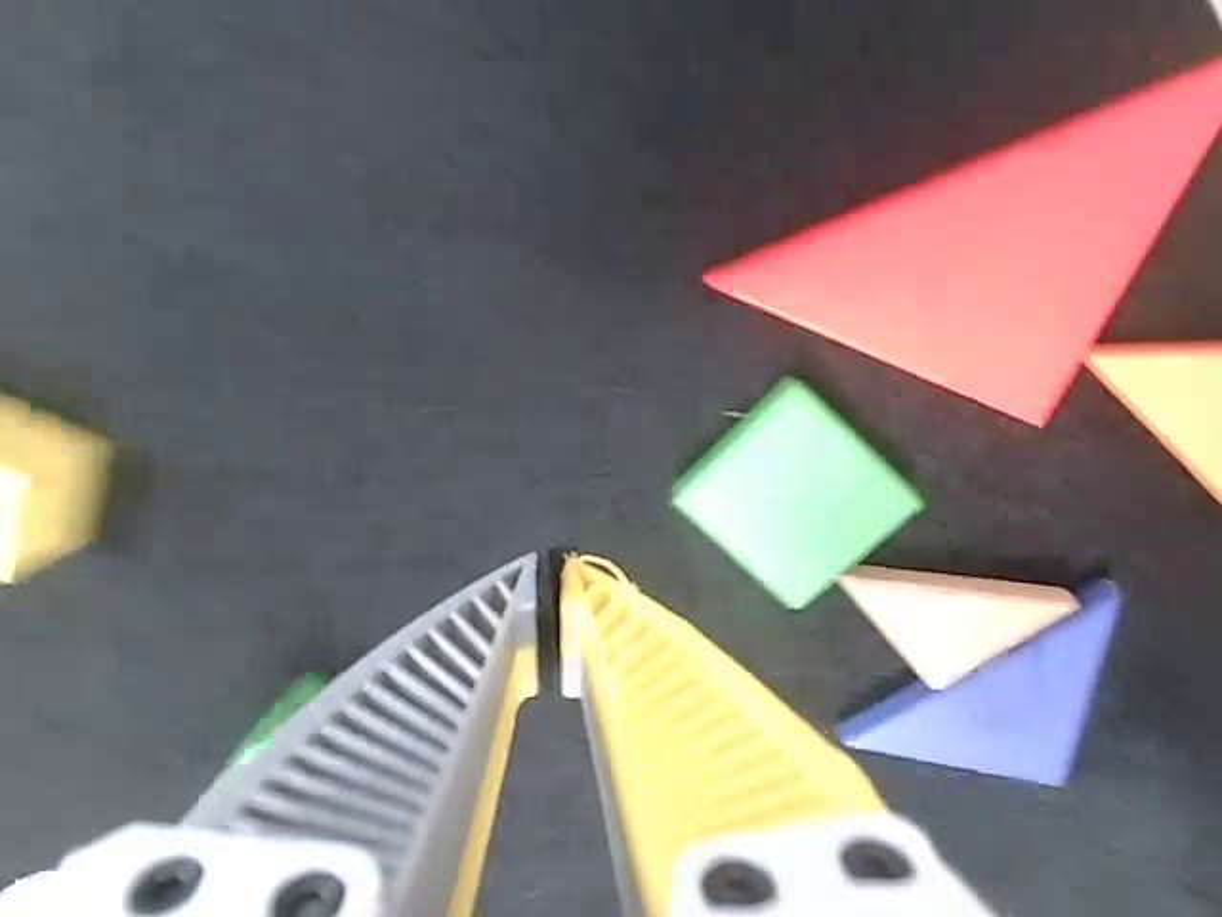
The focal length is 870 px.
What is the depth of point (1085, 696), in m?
0.182
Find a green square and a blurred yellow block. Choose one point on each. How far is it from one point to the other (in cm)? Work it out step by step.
Green square: at (799, 491), depth ≈ 17.0 cm
Blurred yellow block: at (39, 490), depth ≈ 17.8 cm
Difference in the image plane ≈ 15.3 cm
Depth difference = 17.8 − 17.0 = 0.8 cm
Distance = √(difference in the image plane² + depth difference²) = √(15.3² + 0.8²) = 15.3 cm
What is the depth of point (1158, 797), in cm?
19.5
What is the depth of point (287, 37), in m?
0.159
